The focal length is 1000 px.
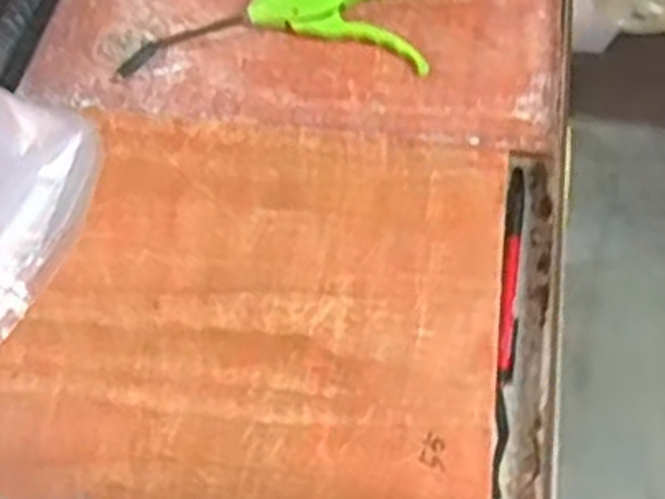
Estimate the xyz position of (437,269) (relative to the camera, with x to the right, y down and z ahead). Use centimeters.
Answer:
(6.3, 1.2, 60.1)

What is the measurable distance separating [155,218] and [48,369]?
0.108 metres

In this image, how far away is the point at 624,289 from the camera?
50.39 inches

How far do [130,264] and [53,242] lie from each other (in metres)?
0.355

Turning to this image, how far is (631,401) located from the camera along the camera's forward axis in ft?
4.096

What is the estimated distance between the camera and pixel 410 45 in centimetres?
64.3

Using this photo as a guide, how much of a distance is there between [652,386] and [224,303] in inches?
32.11

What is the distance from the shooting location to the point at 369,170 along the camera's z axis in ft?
2.053

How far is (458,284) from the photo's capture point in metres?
0.598

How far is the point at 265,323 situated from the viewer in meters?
0.597

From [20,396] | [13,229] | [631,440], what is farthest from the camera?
[631,440]

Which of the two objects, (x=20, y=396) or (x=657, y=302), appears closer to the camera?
(x=20, y=396)

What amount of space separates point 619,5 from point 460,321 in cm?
28.5

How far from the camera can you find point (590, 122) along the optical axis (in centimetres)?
132.4

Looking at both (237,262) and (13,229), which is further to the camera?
(237,262)

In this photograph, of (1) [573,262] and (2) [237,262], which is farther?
(1) [573,262]

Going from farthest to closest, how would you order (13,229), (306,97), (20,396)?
1. (306,97)
2. (20,396)
3. (13,229)

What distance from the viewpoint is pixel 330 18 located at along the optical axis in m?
0.642

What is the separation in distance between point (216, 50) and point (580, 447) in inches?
30.71

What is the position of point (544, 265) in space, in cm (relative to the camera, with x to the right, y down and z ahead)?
(13.2, 1.0, 62.1)

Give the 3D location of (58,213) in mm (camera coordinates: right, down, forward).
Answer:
(-69, -9, 259)

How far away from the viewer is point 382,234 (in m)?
0.609

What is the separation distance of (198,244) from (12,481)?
168mm
